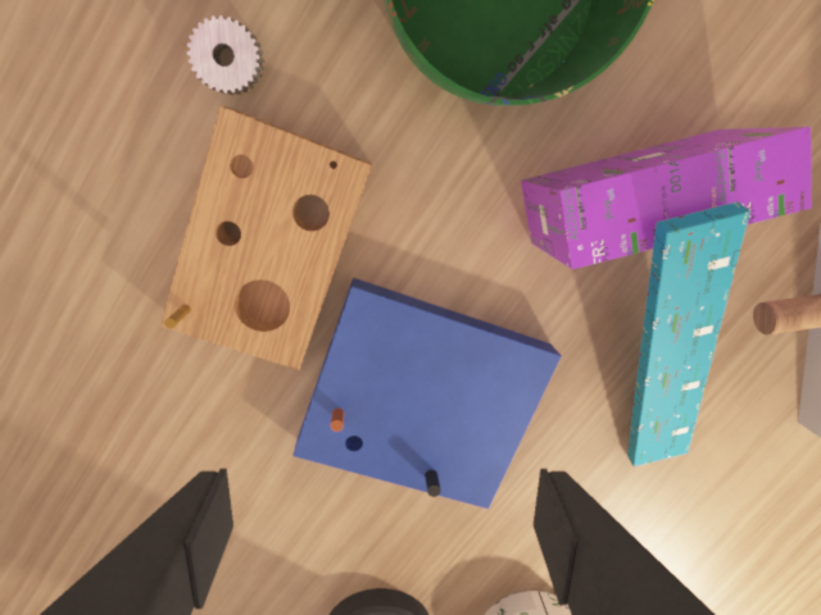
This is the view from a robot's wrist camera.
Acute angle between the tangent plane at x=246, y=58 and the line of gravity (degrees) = 90
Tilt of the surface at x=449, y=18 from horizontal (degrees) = 0
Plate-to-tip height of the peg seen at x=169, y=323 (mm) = 27
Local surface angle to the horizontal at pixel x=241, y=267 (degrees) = 0
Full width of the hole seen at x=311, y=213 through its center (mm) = 22
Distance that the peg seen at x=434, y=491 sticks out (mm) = 18
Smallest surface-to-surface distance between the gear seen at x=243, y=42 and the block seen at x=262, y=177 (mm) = 7
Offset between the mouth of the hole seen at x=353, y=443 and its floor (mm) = 13
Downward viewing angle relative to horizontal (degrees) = 72
